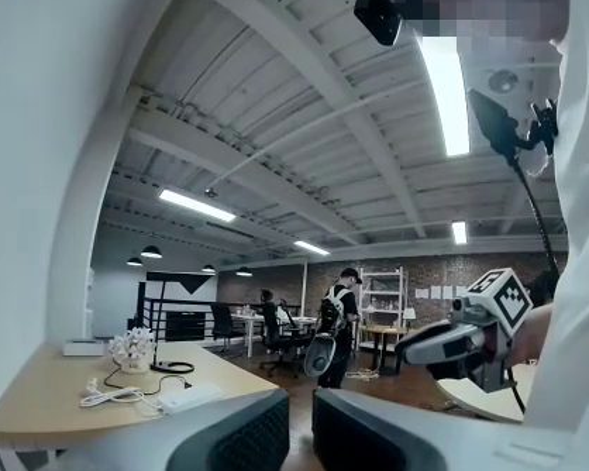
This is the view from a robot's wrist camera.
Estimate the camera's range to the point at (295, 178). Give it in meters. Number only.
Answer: 3.261
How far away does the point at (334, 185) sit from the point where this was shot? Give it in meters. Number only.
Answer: 3.318
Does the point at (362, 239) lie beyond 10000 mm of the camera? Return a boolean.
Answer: False
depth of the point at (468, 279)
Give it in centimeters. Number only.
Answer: 360.7
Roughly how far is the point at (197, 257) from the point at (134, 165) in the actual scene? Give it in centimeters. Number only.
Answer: 287.8
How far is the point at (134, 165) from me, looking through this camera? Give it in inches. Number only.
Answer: 116.2
